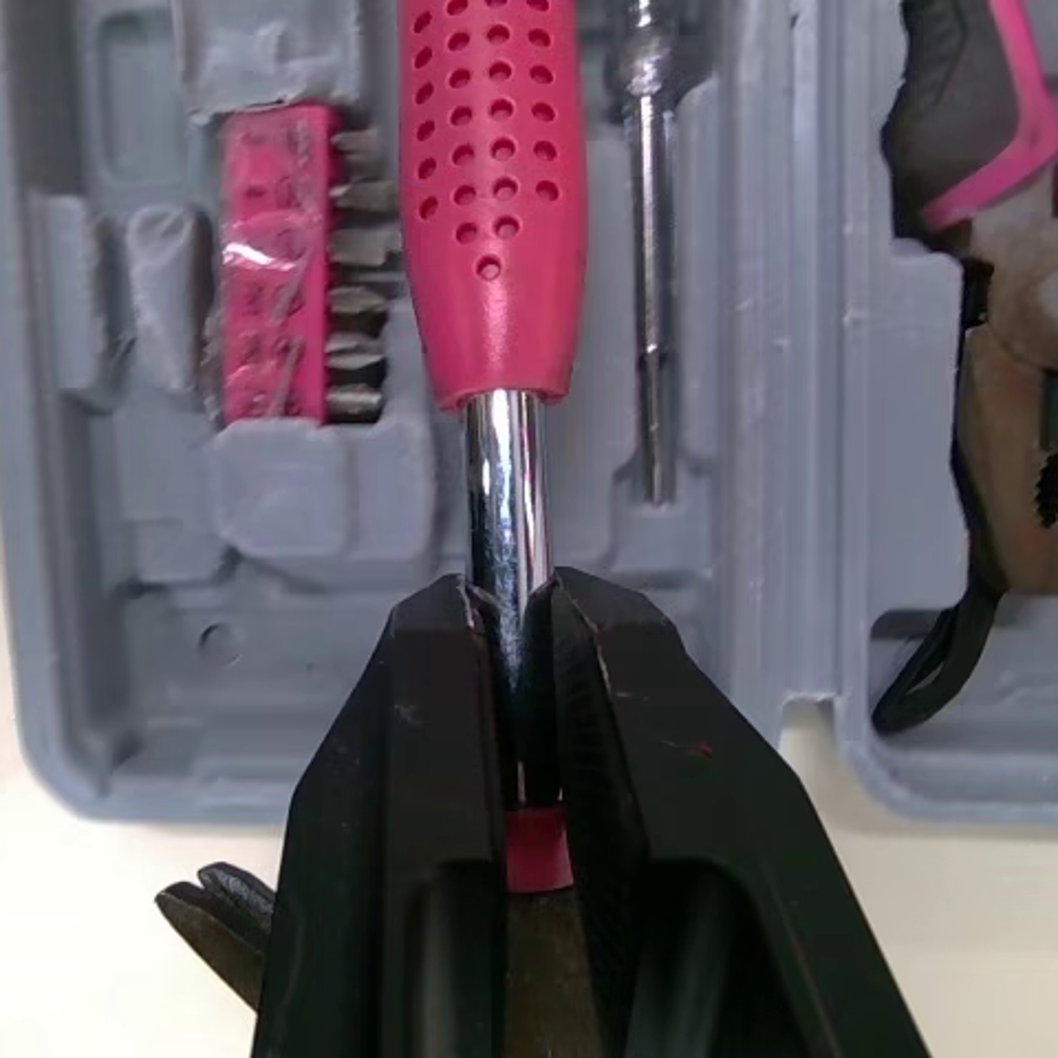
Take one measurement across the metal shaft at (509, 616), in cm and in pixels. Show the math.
Physical span ≈ 4.6 cm
Opposite edges: (503, 390), (515, 800)
Apparent span = √((515 − 503)² + (800 − 390)²) = 410 px
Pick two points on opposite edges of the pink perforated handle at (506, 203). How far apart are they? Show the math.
Physical span ≈ 2.2 cm
Opposite edges: (402, 205), (585, 203)
Apparent span = √((585 − 402)² + (205 − 203)²) = 183 px
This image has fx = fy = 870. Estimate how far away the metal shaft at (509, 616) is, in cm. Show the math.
Depth = focal length × physical span ÷ apparent span = 870 × 4.6 ÷ 410 = 9.8 cm
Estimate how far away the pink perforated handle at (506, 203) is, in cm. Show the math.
Depth = focal length × physical span ÷ apparent span = 870 × 2.2 ÷ 183 = 10.5 cm
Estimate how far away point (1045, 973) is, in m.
0.145
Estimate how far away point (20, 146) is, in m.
0.133
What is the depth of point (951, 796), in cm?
12.7
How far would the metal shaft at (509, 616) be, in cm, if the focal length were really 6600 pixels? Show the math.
Depth = focal length × physical span ÷ apparent span = 6600 × 4.6 ÷ 410 = 74.0 cm
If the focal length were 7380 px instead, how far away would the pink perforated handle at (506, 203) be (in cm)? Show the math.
Depth = focal length × physical span ÷ apparent span = 7380 × 2.2 ÷ 183 = 88.7 cm
